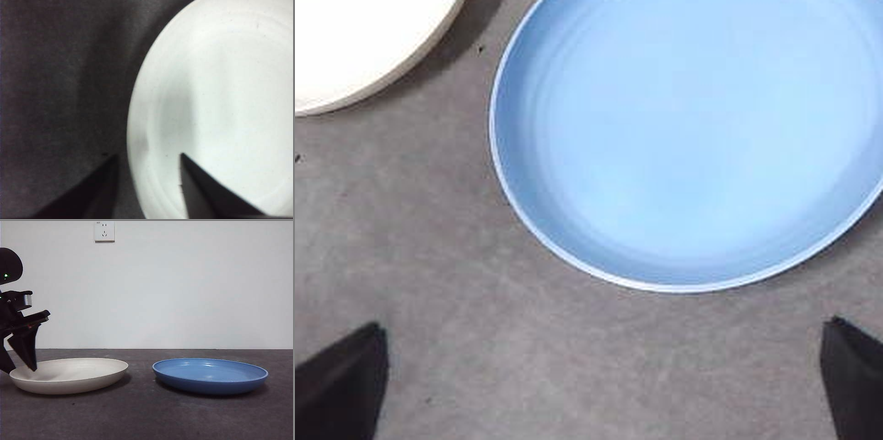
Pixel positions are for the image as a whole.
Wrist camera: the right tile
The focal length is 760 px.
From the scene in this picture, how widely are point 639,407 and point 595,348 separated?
0.03 metres

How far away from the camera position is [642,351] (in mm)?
342

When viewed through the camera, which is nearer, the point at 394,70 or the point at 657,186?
the point at 657,186

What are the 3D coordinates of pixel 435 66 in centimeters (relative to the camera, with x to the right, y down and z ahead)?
(-8.8, -8.8, 43.3)

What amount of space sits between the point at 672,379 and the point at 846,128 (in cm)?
13.7

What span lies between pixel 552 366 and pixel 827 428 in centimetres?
12.0

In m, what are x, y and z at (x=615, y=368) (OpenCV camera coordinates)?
(0.012, 0.066, 0.343)

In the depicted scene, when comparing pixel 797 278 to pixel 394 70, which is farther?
pixel 394 70

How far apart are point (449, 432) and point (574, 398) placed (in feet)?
0.20

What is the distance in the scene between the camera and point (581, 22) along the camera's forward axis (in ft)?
1.31

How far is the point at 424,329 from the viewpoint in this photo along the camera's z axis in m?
0.38

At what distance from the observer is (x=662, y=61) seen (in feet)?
1.26

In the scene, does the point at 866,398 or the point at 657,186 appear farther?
the point at 657,186

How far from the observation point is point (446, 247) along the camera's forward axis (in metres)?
0.39

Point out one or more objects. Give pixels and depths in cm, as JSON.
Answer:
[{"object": "blue plate", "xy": [708, 99], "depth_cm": 37.0}]

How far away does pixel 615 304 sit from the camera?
35.4 centimetres

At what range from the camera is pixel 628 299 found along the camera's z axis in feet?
1.16

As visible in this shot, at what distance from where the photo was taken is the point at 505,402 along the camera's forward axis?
13.86 inches
